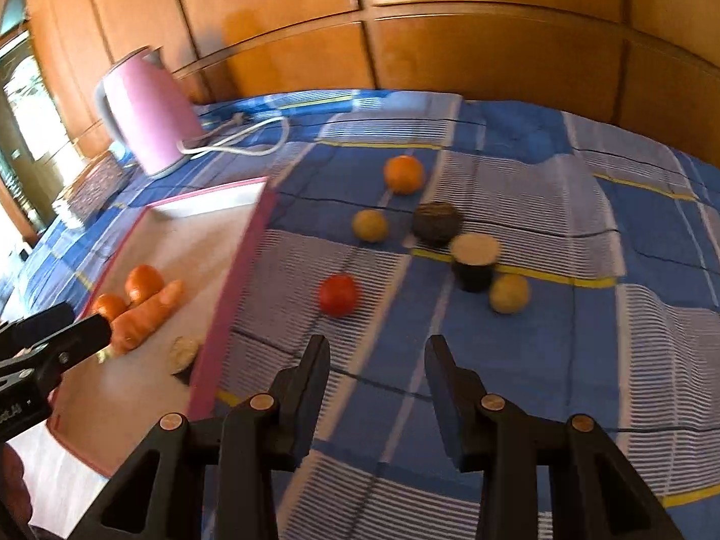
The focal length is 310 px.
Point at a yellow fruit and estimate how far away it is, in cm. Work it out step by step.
Pixel: (370, 227)
Edge pixels: (352, 225), (387, 225)
Size in the image = 387 − 352 = 35 px
Physical size ≈ 2.9 cm
Depth = focal length × physical size / size in the image = 310 × 2.9 / 35 = 25.7 cm
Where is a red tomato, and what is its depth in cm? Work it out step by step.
Pixel: (339, 294)
Edge pixels: (339, 274), (339, 317)
Size in the image = 317 − 274 = 43 px
Physical size ≈ 2.9 cm
Depth = focal length × physical size / size in the image = 310 × 2.9 / 43 = 20.9 cm
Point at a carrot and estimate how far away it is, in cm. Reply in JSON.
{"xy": [140, 321], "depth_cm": 20.2}
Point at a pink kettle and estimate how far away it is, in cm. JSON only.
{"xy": [145, 110], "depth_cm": 37.8}
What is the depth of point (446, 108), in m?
0.366
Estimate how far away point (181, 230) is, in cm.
31.4
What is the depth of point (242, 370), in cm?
19.1
